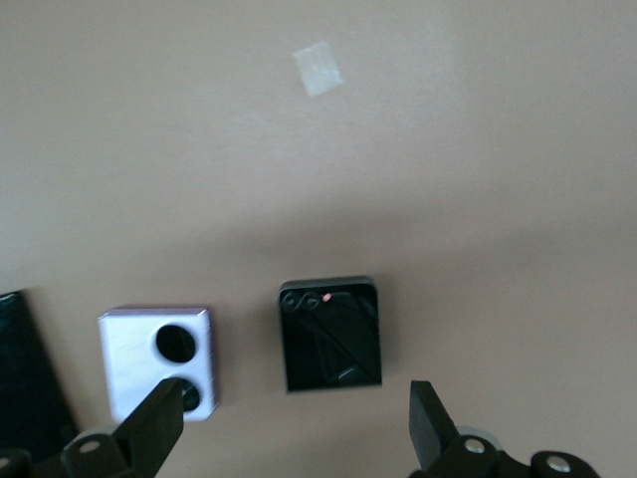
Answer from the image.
Prompt: After the small black phone located at x=330, y=334 and the lilac phone located at x=158, y=359 trade places, the small black phone located at x=330, y=334 ends up on which side of where it started in the image, right or left?
Response: left

Prompt: If a card slides sideways across the lens and the lilac phone located at x=158, y=359 is still visible after the small black phone located at x=330, y=334 is hidden, which side did the card come from, right or left?
Response: right

